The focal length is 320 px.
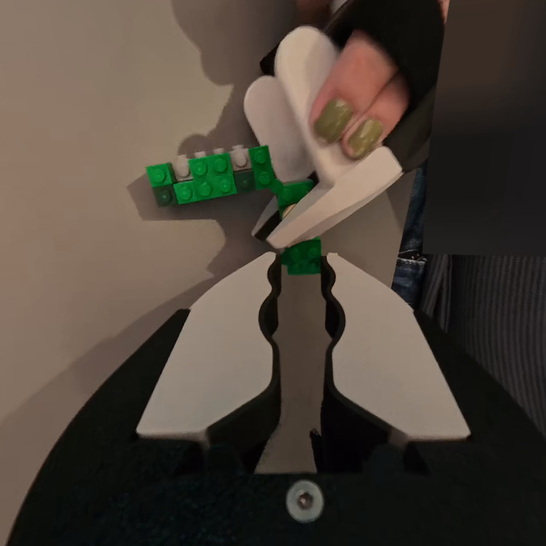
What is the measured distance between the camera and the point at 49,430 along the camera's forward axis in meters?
0.131

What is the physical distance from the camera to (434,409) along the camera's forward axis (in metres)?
0.064

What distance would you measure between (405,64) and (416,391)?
9.3 centimetres

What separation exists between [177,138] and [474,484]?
158 mm

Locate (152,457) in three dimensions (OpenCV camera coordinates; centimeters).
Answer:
(-2.2, 3.4, 6.1)

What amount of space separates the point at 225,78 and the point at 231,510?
17.1 cm

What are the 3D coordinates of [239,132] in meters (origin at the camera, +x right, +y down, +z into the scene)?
(-0.015, -0.070, 0.163)

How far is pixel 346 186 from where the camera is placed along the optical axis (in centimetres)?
11.3

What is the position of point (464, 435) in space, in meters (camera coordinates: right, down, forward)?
(0.038, 0.032, 0.059)

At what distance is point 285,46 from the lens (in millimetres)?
103

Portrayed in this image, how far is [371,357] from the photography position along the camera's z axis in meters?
0.077

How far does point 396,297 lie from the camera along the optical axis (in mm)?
97

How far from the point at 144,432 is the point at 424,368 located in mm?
63

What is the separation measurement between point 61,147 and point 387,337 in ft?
0.447

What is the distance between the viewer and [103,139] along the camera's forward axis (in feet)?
0.448

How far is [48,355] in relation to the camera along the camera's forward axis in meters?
0.130

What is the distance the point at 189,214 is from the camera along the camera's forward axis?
6.04 inches
